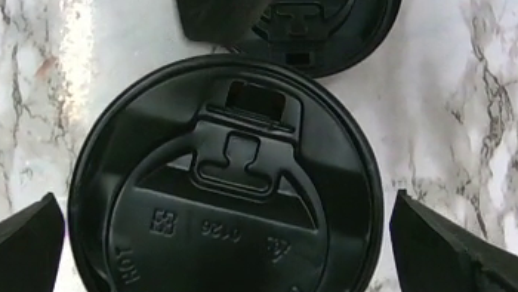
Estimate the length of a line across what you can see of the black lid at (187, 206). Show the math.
Physical size ~ 8.5 cm
Edges: (71, 183), (379, 245)
Apparent size = sqrt((379 - 71)**2 + (245 - 183)**2) = 314 px
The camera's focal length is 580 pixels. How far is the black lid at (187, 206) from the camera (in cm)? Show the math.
Depth = focal length * physical size / apparent size = 580 * 8.5 / 314 = 15.7 cm
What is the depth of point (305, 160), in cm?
15.5
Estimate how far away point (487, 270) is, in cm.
9.6
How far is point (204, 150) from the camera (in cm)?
15.5
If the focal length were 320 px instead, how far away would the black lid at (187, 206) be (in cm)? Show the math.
Depth = focal length * physical size / apparent size = 320 * 8.5 / 314 = 8.7 cm
